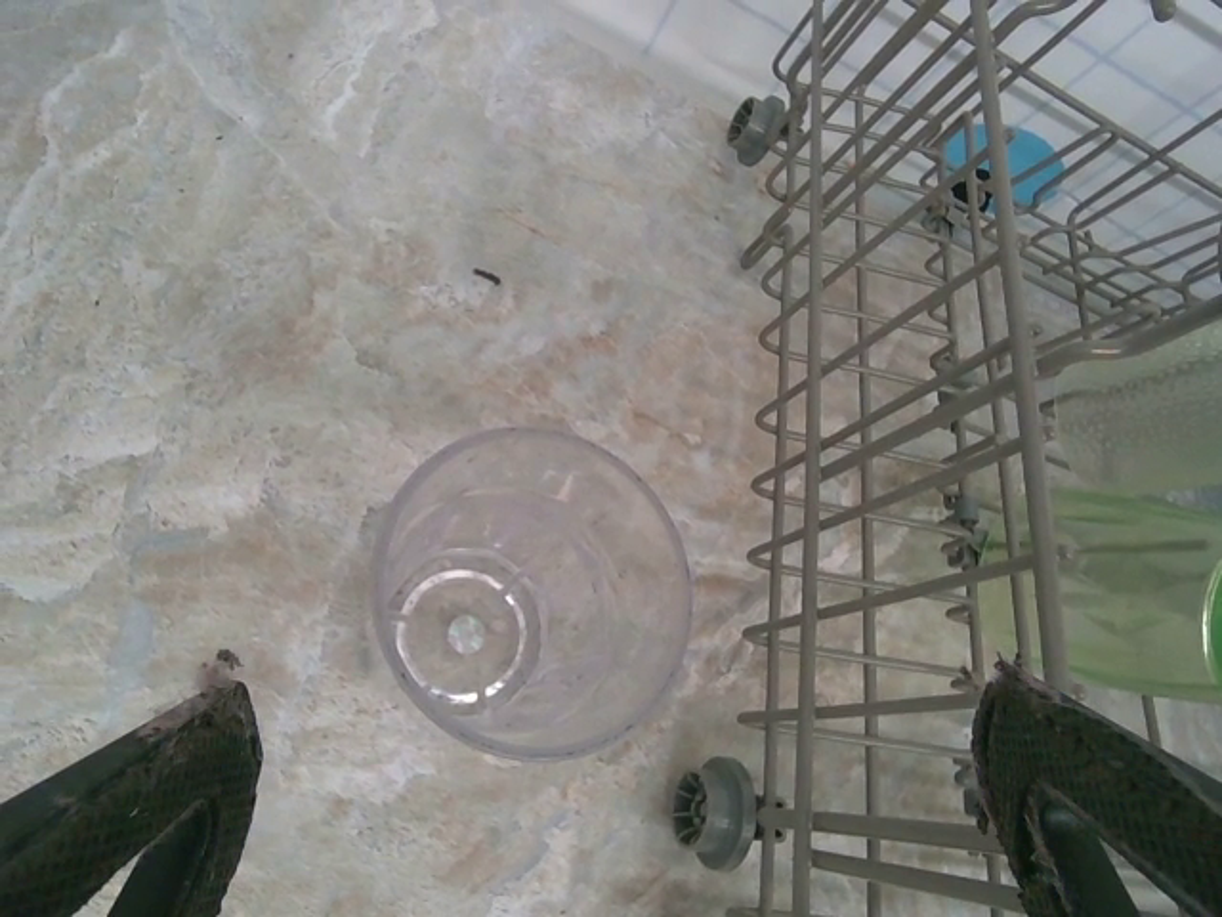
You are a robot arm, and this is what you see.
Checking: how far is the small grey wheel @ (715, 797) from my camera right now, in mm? 246 mm or so.
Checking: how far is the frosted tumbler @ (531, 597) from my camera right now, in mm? 277 mm or so.
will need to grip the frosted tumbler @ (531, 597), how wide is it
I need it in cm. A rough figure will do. About 12 cm, judging by the image.
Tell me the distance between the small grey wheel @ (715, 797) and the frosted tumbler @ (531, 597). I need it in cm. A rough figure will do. Just about 9 cm.
